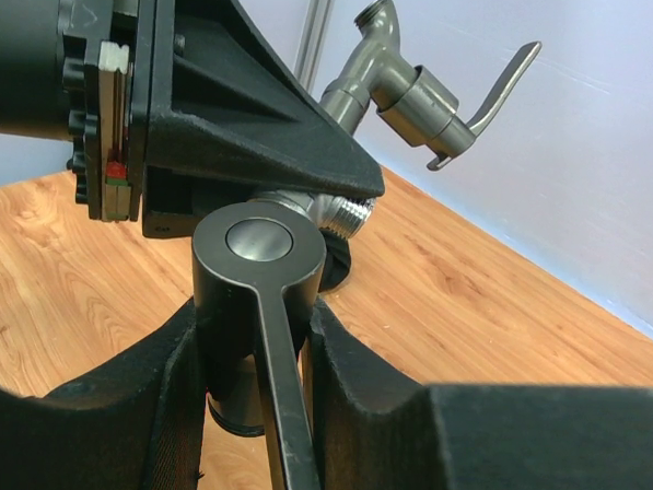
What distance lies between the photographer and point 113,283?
46.8cm

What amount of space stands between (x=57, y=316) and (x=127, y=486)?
0.422m

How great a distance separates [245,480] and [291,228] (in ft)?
1.039

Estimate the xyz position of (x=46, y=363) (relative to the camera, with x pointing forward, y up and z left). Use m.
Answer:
(0.383, -0.103, 0.242)

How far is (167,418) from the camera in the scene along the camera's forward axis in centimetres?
8.8

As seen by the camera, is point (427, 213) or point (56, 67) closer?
point (56, 67)

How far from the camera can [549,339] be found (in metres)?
0.589

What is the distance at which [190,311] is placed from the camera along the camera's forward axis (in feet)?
0.398

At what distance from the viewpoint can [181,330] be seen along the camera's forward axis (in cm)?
10.8

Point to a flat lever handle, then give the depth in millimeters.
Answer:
[259,258], 102 millimeters

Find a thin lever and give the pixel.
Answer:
(504, 88)

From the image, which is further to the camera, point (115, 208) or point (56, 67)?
point (115, 208)

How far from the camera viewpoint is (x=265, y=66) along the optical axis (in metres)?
0.161

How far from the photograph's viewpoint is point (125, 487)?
64mm

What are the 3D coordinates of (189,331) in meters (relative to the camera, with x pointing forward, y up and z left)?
(0.108, -0.020, 0.032)

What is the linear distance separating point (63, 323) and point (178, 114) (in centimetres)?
37.9

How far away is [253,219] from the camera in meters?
0.111

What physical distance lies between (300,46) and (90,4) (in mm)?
777
